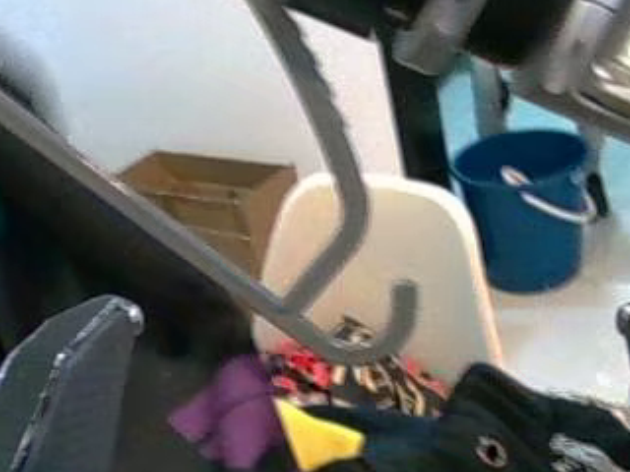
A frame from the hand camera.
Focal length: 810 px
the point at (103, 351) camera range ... 9.2 centimetres
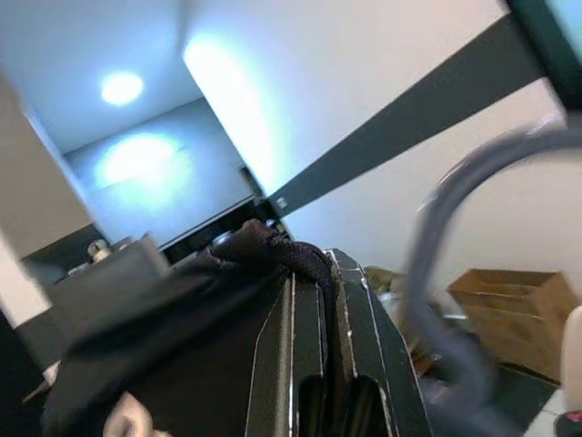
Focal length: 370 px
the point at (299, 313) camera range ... 7.6 centimetres
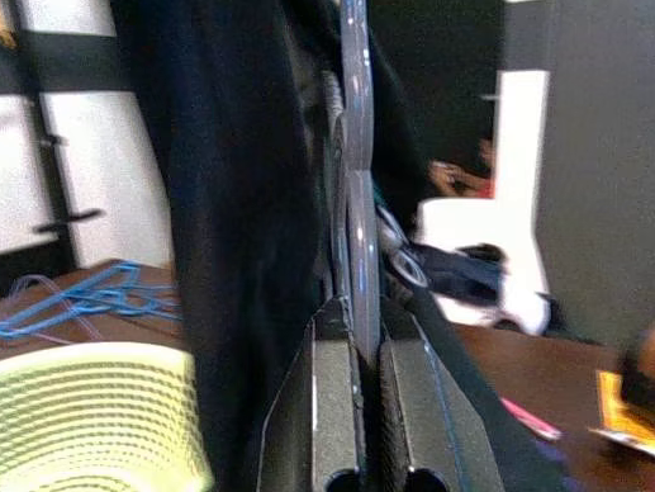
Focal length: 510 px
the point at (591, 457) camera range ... 47.5 centimetres
